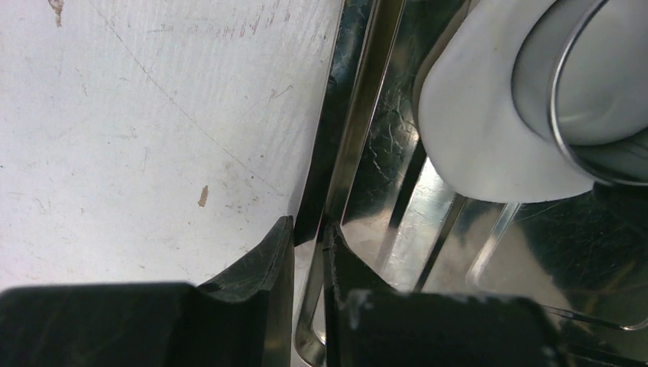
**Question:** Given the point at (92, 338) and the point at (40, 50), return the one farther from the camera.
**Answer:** The point at (40, 50)

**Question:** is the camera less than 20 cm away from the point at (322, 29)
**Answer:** Yes

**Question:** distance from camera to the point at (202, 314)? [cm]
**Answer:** ~3.5 cm

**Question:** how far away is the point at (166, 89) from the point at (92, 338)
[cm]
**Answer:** ~12.6 cm

